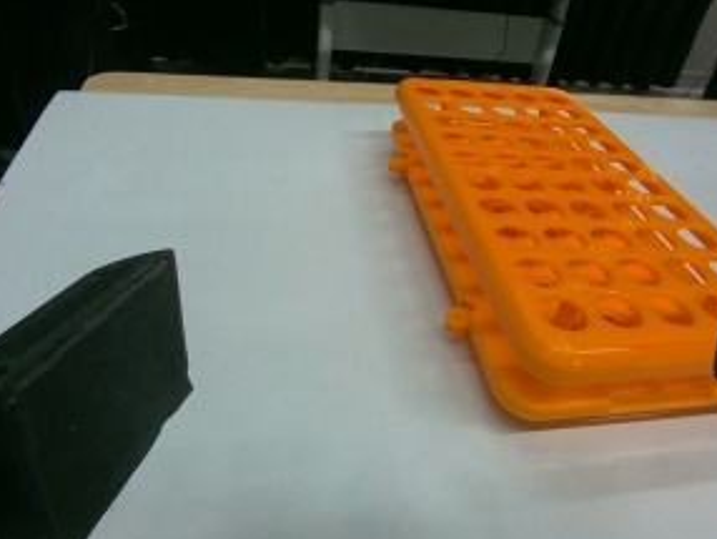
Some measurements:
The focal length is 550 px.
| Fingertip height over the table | 10.1 cm |
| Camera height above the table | 17.3 cm |
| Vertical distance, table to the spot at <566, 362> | 4.5 cm |
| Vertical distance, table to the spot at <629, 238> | 4.7 cm |
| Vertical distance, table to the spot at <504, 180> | 4.8 cm |
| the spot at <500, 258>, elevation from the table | 4.9 cm |
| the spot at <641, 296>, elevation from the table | 4.9 cm |
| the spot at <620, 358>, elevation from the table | 4.6 cm |
